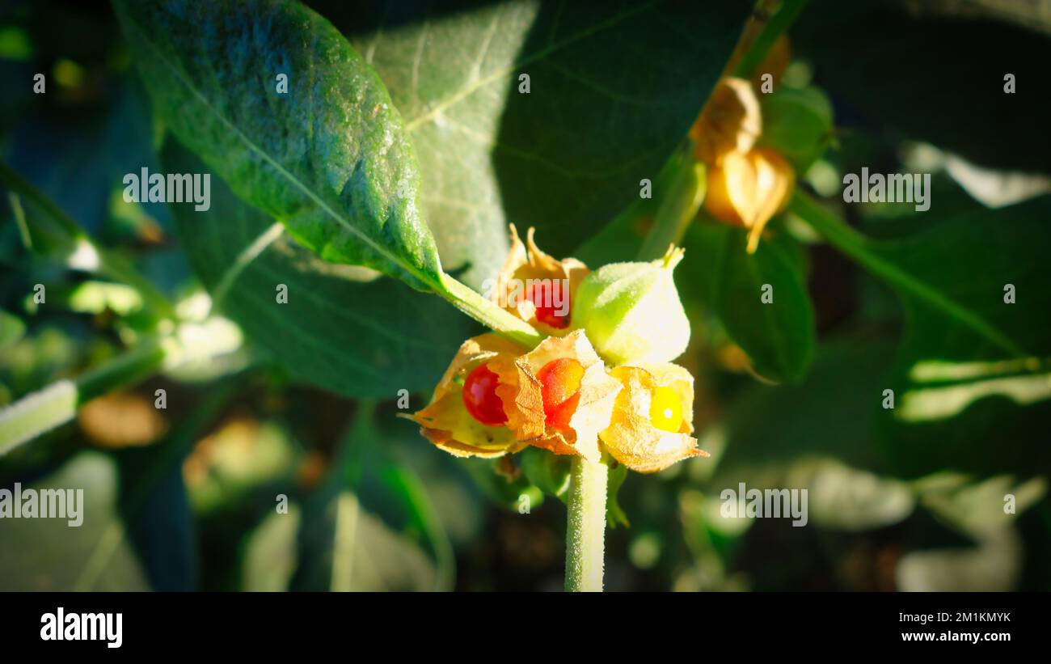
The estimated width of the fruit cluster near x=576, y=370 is 1 in.
